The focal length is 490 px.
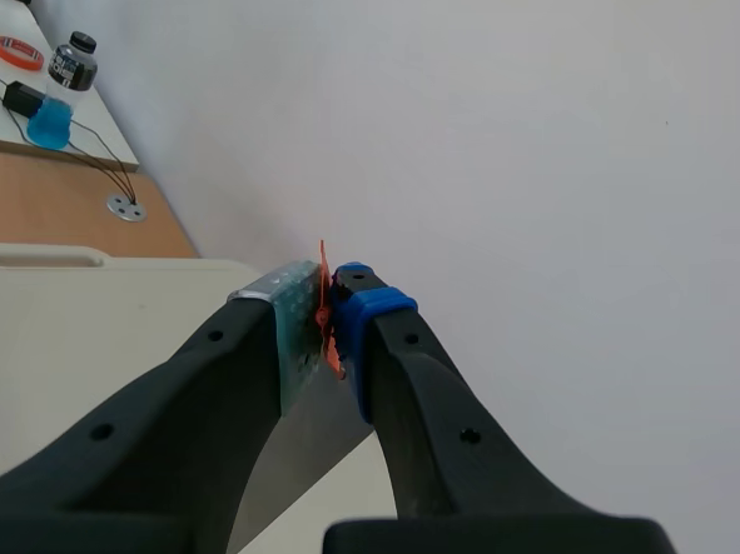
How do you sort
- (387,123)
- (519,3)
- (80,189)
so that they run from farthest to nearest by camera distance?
(80,189), (387,123), (519,3)

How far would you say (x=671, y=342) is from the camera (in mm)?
526

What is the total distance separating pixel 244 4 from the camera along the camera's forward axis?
0.878 m

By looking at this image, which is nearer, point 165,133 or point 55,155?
point 55,155

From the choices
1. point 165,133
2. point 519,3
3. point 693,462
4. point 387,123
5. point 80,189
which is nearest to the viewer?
point 693,462

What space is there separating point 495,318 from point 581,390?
13.4 centimetres

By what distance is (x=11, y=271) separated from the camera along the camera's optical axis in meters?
0.440

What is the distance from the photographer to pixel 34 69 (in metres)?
1.054

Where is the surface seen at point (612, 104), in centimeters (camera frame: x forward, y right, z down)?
(54.7, 27.6, -19.7)

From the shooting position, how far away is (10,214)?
76.3 cm

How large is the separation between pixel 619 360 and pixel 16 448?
1.888ft

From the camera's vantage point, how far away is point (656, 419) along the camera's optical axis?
1.763 feet

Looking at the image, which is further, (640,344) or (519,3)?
(519,3)

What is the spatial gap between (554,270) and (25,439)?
54.4 centimetres

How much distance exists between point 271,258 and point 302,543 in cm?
52.7

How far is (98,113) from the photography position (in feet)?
3.596

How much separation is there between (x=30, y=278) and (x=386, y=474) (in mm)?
407

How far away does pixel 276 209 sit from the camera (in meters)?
0.856

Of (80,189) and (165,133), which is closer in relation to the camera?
(80,189)

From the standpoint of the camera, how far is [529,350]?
2.013ft

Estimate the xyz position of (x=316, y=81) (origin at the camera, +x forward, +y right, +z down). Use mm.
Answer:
(791, -87, -318)

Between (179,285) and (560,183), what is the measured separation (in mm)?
463

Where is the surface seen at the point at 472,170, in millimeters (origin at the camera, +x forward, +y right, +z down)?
(646, 136, -141)
